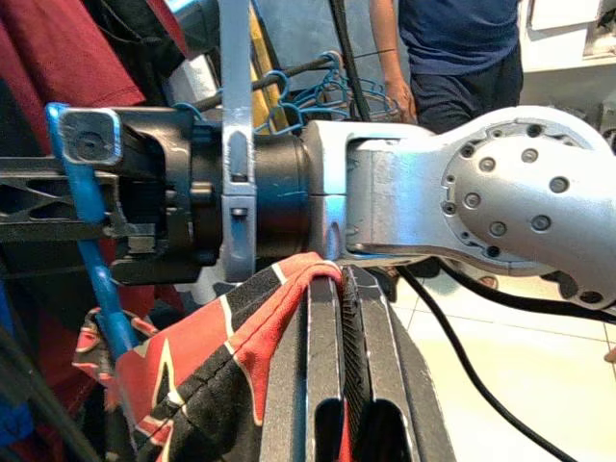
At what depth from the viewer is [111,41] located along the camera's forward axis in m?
0.60

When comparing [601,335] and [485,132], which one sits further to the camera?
[601,335]

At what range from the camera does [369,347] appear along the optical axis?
0.247ft

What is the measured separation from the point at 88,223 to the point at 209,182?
0.05 metres

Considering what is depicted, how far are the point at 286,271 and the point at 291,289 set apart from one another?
0.01 meters

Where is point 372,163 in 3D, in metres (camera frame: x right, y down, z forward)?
(0.026, -0.027, 0.161)

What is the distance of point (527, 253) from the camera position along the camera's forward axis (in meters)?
0.15

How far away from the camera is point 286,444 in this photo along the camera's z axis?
62 millimetres

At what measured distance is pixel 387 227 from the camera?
0.17 metres

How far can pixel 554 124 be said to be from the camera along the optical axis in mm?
144

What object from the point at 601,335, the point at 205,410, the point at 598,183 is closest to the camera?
the point at 205,410

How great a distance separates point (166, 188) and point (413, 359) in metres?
0.11

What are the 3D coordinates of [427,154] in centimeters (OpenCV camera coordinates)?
(4.8, -3.0, 15.9)

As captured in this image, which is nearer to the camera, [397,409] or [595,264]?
[397,409]

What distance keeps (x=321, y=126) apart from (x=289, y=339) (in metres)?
0.10

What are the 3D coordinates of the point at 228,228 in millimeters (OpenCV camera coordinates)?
(-30, 0, 147)

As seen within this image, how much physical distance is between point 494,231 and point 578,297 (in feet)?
0.14

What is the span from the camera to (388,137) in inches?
6.49

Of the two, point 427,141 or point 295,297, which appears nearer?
point 295,297

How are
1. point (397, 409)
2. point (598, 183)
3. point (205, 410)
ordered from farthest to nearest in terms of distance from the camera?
point (598, 183), point (205, 410), point (397, 409)

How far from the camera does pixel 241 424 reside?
100mm

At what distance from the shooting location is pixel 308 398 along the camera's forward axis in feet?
0.22

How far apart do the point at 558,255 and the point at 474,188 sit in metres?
0.04
